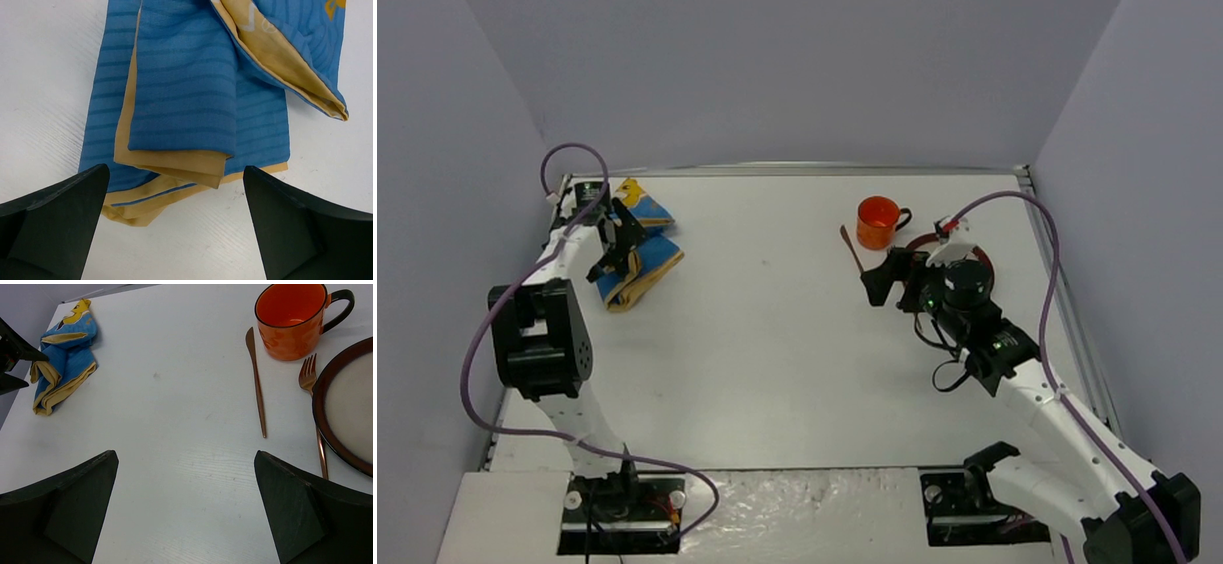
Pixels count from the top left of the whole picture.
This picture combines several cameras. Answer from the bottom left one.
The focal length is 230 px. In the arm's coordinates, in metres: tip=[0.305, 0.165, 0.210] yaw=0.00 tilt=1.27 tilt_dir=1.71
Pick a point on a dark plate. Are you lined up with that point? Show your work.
Dark plate: at (350, 407)
Spot straight below the gripper: (245, 488)
Error right in the image ≈ 0.151 m
Error up in the image ≈ 0.099 m
Image right, in the arm's axes = (cos(yaw), sin(yaw)) = (cos(0.00), sin(0.00)) = (1.000, 0.000)
Image up, in the arm's axes = (-sin(yaw), cos(yaw)) = (0.000, 1.000)
Move = error right * image right + error up * image up = 0.151 * (1.000, 0.000) + 0.099 * (0.000, 1.000) = (0.151, 0.099) m
Goal = tip + move = (0.305, 0.165) + (0.151, 0.099) = (0.456, 0.264) m
Length of the move = sqrt(0.151^2 + 0.099^2) = 0.181 m
Lined up (within 0.02 m)? 0.181 >= 0.02, so no
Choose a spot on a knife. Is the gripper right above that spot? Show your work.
Knife: at (256, 383)
Spot straight below the gripper: (245, 488)
Error right in the image ≈ 0.035 m
Error up in the image ≈ 0.163 m
Image right, in the arm's axes = (cos(yaw), sin(yaw)) = (cos(0.00), sin(0.00)) = (1.000, 0.000)
Image up, in the arm's axes = (-sin(yaw), cos(yaw)) = (0.000, 1.000)
Move = error right * image right + error up * image up = 0.035 * (1.000, 0.000) + 0.163 * (0.000, 1.000) = (0.035, 0.163) m
Goal = tip + move = (0.305, 0.165) + (0.035, 0.163) = (0.340, 0.328) m
Length of the move = sqrt(0.035^2 + 0.163^2) = 0.167 m
Lined up (within 0.02 m)? 0.167 >= 0.02, so no
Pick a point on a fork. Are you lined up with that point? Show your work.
Fork: at (307, 380)
Spot straight below the gripper: (245, 488)
Error right in the image ≈ 0.107 m
Error up in the image ≈ 0.148 m
Image right, in the arm's axes = (cos(yaw), sin(yaw)) = (cos(0.00), sin(0.00)) = (1.000, 0.000)
Image up, in the arm's axes = (-sin(yaw), cos(yaw)) = (0.000, 1.000)
Move = error right * image right + error up * image up = 0.107 * (1.000, 0.000) + 0.148 * (0.000, 1.000) = (0.107, 0.148) m
Goal = tip + move = (0.305, 0.165) + (0.107, 0.148) = (0.412, 0.313) m
Length of the move = sqrt(0.107^2 + 0.148^2) = 0.183 m
Lined up (within 0.02 m)? 0.183 >= 0.02, so no
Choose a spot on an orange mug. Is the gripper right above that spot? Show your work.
Orange mug: at (291, 319)
Spot straight below the gripper: (245, 488)
Error right in the image ≈ 0.103 m
Error up in the image ≈ 0.254 m
Image right, in the arm's axes = (cos(yaw), sin(yaw)) = (cos(0.00), sin(0.00)) = (1.000, 0.000)
Image up, in the arm's axes = (-sin(yaw), cos(yaw)) = (0.000, 1.000)
Move = error right * image right + error up * image up = 0.103 * (1.000, 0.000) + 0.254 * (0.000, 1.000) = (0.103, 0.254) m
Goal = tip + move = (0.305, 0.165) + (0.103, 0.254) = (0.408, 0.419) m
Length of the move = sqrt(0.103^2 + 0.254^2) = 0.274 m
Lined up (within 0.02 m)? 0.274 >= 0.02, so no
